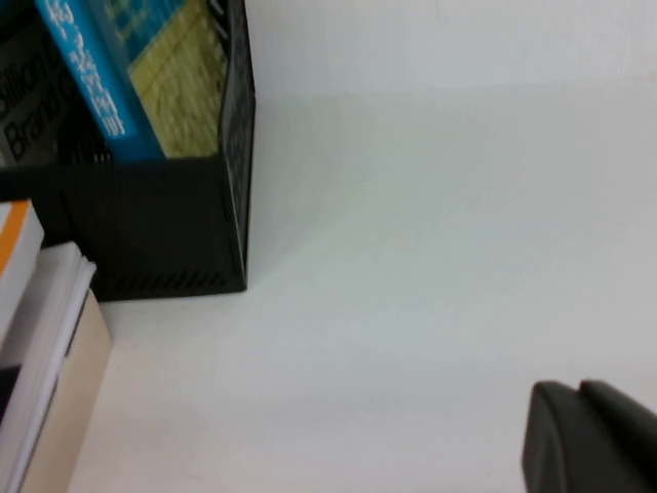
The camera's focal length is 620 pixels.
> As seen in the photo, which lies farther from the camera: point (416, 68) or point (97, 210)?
point (416, 68)
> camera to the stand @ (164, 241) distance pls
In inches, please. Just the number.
13.7
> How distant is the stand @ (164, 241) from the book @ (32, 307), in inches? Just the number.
3.0
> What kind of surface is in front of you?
It is a plain, smooth white surface, like a tabletop.
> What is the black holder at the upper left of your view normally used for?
Holding books upright
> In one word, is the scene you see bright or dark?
Bright
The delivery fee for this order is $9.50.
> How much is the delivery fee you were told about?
$9.50
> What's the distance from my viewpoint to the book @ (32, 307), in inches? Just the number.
12.0
